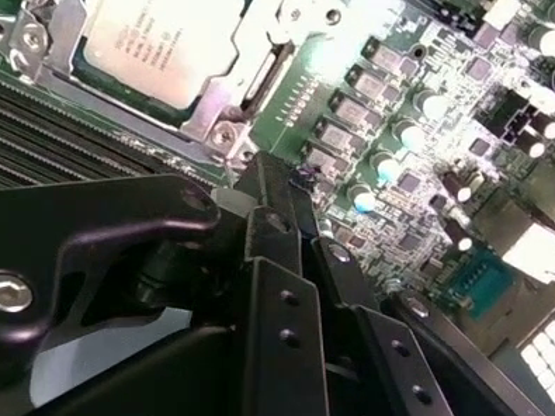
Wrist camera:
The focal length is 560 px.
If I'm looking through this camera, how far away is the cpu cover at (247, 96), in m? Tell me briefly.
=> Roughly 0.19 metres from the viewpoint.
How far into the scene is pixel (249, 325), counting from the camera, in m? Answer in a sentence.
=> Pixel (249, 325) sits about 0.08 metres away.
Where along the depth axis is pixel (374, 278), counting from the camera, in m? Answer in a sentence.
=> Its depth is about 0.23 metres.
Based on this photo, what's the distance between the cpu cover at (247, 96) and pixel (301, 144), in m? Answer in a sentence.
=> They're about 0.03 metres apart.
